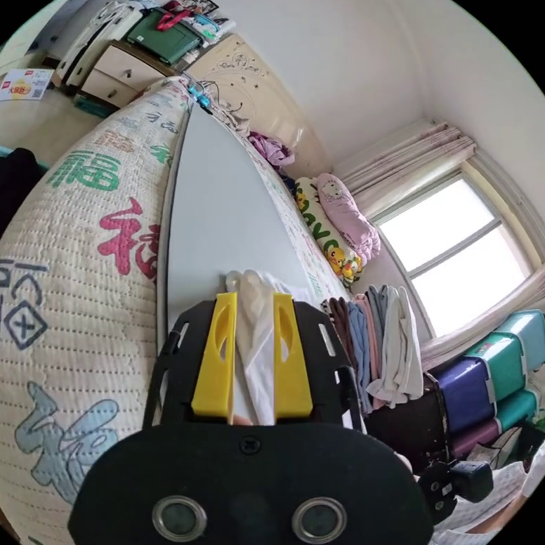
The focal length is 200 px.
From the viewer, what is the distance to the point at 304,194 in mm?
1875

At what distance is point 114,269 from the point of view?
15.6 cm

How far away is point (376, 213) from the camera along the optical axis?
7.169 feet

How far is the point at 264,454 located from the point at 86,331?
15.8 centimetres

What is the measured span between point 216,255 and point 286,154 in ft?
6.907

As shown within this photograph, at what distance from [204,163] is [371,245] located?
5.187ft

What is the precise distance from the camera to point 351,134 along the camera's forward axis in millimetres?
2243

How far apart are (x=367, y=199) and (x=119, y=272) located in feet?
8.302

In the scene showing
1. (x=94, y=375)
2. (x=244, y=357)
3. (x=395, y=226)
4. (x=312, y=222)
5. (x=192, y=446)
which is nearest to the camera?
(x=192, y=446)

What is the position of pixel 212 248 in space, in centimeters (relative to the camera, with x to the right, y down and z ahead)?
(-9.4, -3.8, 30.1)

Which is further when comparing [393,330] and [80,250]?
[393,330]

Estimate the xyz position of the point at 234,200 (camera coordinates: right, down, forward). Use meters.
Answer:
(-0.096, -0.190, 0.496)

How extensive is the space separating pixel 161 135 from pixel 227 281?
1.494ft

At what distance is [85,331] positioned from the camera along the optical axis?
0.343ft

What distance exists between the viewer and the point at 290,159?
1.961 metres

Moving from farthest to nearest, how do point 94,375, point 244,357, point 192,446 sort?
point 244,357, point 94,375, point 192,446

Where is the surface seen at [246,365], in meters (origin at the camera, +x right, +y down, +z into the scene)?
(-0.031, 0.112, 0.220)

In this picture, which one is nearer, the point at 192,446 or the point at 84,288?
the point at 192,446

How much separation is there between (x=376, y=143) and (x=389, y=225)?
1258 mm

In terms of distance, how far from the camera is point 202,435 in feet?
0.138

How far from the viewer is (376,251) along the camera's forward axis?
6.070ft

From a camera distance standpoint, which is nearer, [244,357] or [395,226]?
[244,357]

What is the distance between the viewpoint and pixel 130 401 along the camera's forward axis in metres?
0.105
